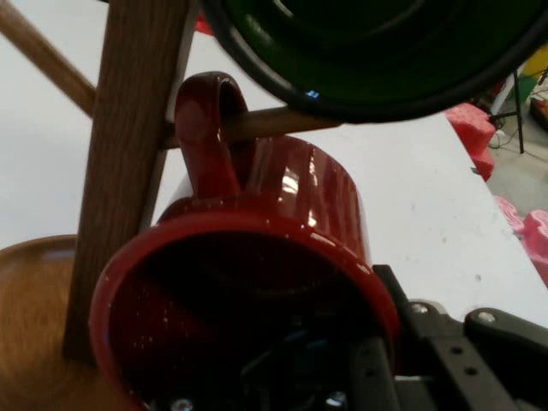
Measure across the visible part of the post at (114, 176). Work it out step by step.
Physical span ≈ 2.5 cm
Edges: (87, 173), (158, 183)
Span in pixels = √((158 - 87)² + (183 - 173)²) = 72 px
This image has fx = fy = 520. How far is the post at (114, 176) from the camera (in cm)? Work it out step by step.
Depth = focal length · physical span / span in pixels = 520 · 2.5 / 72 = 18.1 cm
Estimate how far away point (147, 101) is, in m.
0.168
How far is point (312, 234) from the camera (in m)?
0.128
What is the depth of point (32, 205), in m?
0.345
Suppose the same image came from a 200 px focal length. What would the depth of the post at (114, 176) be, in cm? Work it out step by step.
Depth = focal length · physical span / span in pixels = 200 · 2.5 / 72 = 6.9 cm
